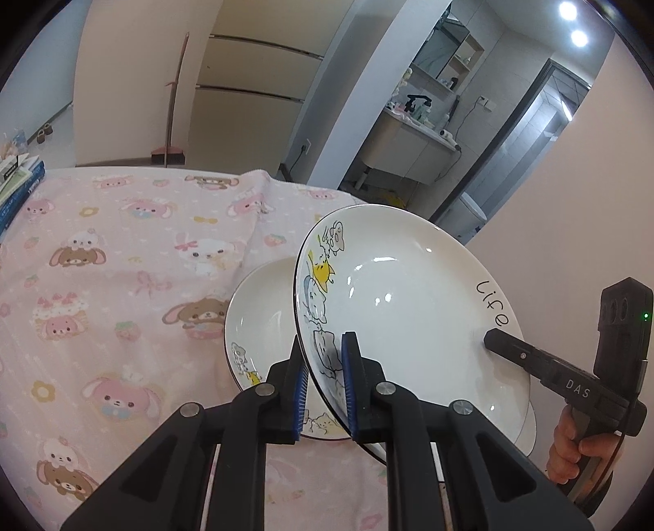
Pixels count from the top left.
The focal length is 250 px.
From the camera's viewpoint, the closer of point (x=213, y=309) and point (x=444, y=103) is point (x=213, y=309).
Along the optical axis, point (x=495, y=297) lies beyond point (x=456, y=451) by 5.6 inches.
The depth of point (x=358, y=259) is 6.9 inches.
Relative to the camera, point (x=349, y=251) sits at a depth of 6.7 inches.
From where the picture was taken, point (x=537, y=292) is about 18.9 inches away.
